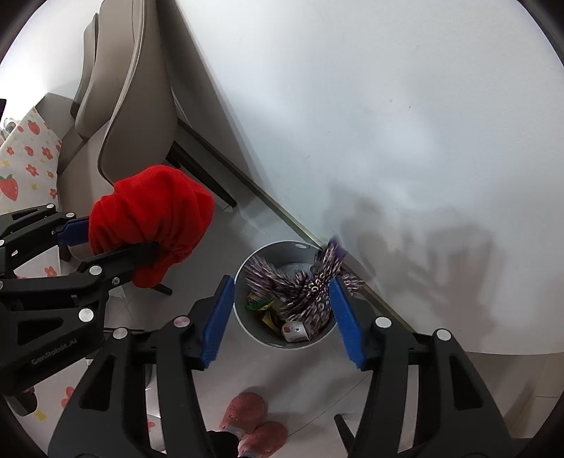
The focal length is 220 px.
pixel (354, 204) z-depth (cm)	32
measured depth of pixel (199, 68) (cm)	36
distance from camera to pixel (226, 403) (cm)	51
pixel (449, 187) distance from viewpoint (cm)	15
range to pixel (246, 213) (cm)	77
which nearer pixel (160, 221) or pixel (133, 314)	pixel (160, 221)
